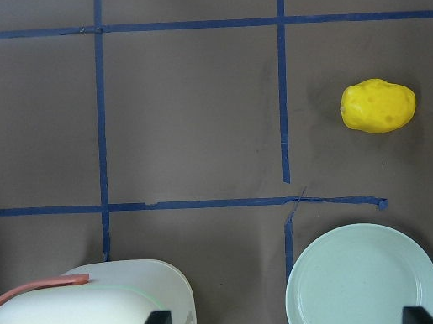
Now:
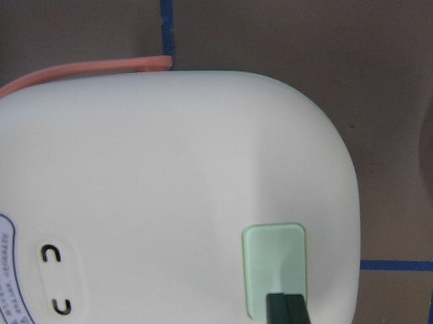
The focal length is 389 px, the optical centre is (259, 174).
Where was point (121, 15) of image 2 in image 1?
[78, 223]
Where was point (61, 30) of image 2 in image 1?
[42, 233]
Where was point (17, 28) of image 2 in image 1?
[15, 232]
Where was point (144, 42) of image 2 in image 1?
[91, 238]
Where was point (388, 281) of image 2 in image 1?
out of view
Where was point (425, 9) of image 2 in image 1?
[256, 215]
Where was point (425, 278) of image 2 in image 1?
out of view
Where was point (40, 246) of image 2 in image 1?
out of view
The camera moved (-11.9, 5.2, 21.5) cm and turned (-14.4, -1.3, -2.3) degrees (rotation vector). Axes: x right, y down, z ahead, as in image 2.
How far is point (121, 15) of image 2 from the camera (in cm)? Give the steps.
Same point in image 1: (78, 223)
Lens distortion: small
With the camera's turn undone = (78, 223) rotated by (14.4, 1.3, 2.3) degrees = (88, 118)
Disparity in y = 118 − 15 = 103 px
Pixels from centre = 118 − 174 = -56 px
Depth = (focal length × move down − pixels from centre × move ahead) ÷ disparity = (389 × 5.2 − (-56) × 21.5) ÷ 103 = (2022.8 − (-1204)) ÷ 103 = 3226.8 ÷ 103 = 31.3 cm
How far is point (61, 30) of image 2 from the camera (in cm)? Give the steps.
Same point in image 1: (42, 233)
Lens distortion: small
With the camera's turn undone = (42, 233) rotated by (14.4, 1.3, 2.3) degrees = (54, 126)
Disparity in y = 126 − 30 = 96 px
Pixels from centre = 126 − 174 = -48 px
Depth = (focal length × move down − pixels from centre × move ahead) ÷ disparity = (389 × 5.2 − (-48) × 21.5) ÷ 96 = (2022.8 − (-1032)) ÷ 96 = 3054.8 ÷ 96 = 31.8 cm
